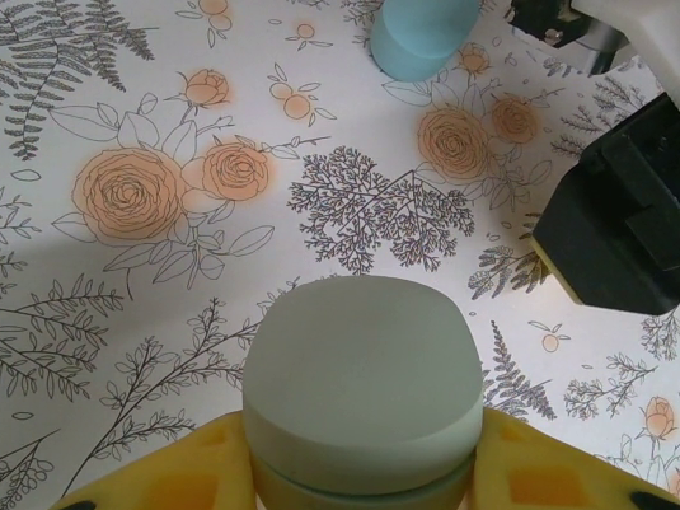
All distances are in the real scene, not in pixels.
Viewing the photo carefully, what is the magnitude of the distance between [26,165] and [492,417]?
184mm

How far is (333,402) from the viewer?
0.226 feet

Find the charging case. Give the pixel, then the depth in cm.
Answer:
(360, 393), 7.0 cm

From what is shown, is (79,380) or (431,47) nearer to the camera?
(79,380)

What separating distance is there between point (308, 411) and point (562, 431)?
0.18 metres

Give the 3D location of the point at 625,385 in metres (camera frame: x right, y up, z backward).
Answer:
(0.134, -0.061, -0.227)

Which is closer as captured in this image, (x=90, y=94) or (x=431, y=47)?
(x=90, y=94)

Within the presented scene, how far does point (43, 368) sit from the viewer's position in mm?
166

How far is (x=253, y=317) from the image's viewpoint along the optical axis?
190 mm

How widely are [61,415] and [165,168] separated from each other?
0.10 metres

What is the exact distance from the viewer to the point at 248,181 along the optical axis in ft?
0.67

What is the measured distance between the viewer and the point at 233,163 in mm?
206

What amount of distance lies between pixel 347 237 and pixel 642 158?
112 millimetres

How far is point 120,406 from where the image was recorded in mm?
168

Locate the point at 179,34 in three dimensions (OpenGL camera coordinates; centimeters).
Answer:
(-7.0, 9.6, -21.7)

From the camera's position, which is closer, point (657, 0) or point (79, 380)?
point (657, 0)

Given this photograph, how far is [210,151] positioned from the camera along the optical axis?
20.5 centimetres

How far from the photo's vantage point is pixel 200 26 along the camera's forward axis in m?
0.22
